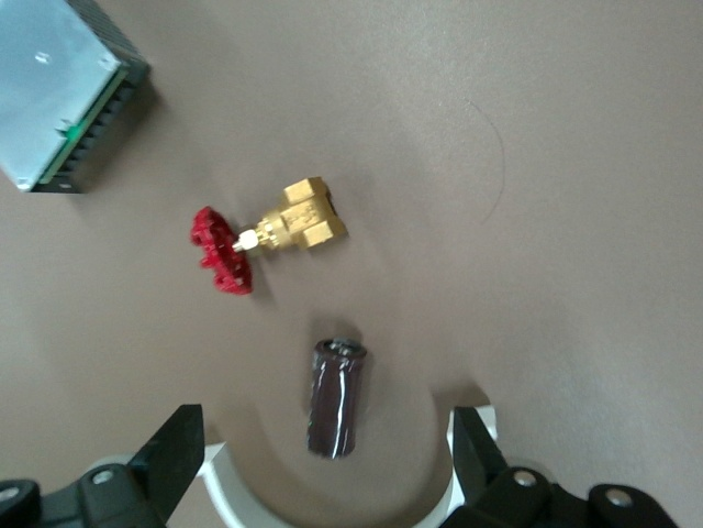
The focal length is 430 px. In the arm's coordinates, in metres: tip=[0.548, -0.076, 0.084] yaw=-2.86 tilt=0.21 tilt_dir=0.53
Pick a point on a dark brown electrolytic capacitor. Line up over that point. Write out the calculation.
Dark brown electrolytic capacitor: pixel (337, 360)
Going straight down, the gripper lands at: (365, 358)
Offset right in the picture ≈ -0.014 m
Offset up in the picture ≈ 0.002 m
Picture right, in the arm's axes = (cos(yaw), sin(yaw)) = (cos(-2.86), sin(-2.86)) = (-0.961, -0.278)
Picture up, in the arm's axes = (-sin(yaw), cos(yaw)) = (0.278, -0.961)
Move = offset right × picture right + offset up × picture up = -0.014 × (-0.961, -0.278) + 0.002 × (0.278, -0.961) = (0.014, 0.002) m
Goal = tip + move = (0.548, -0.076) + (0.014, 0.002) = (0.562, -0.074) m
Distance to move = √(0.014² + 0.002²) = 0.014 m
Lined up to begin with (within 0.02 m)? 0.014 < 0.02, so yes
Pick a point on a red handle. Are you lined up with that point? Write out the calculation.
Red handle: pixel (211, 233)
Going straight down, the gripper lands at: (365, 358)
Offset right in the picture ≈ -0.075 m
Offset up in the picture ≈ 0.073 m
Picture right, in the arm's axes = (cos(yaw), sin(yaw)) = (cos(-2.86), sin(-2.86)) = (-0.961, -0.278)
Picture up, in the arm's axes = (-sin(yaw), cos(yaw)) = (0.278, -0.961)
Move = offset right × picture right + offset up × picture up = -0.075 × (-0.961, -0.278) + 0.073 × (0.278, -0.961) = (0.092, -0.049) m
Goal = tip + move = (0.548, -0.076) + (0.092, -0.049) = (0.640, -0.125) m
Distance to move = √(0.092² + (-0.049)²) = 0.104 m
Lined up (within 0.02 m)? 0.104 ≥ 0.02, so no
